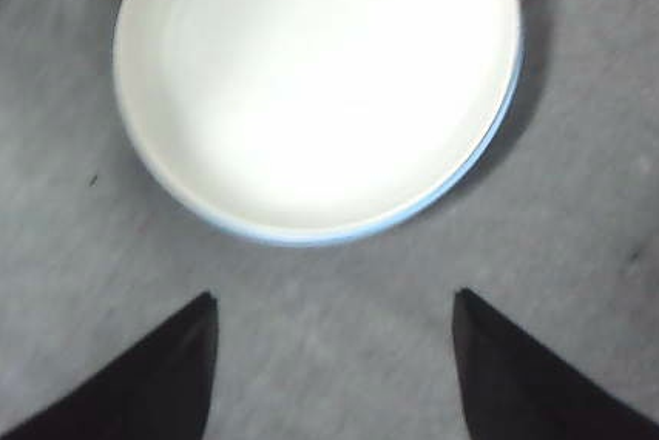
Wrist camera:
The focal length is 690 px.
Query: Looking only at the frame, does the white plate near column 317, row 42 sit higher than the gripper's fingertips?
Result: Yep.
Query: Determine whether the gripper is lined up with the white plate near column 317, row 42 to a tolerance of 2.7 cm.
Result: yep
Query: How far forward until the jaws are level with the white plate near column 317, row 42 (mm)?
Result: 258 mm ahead.
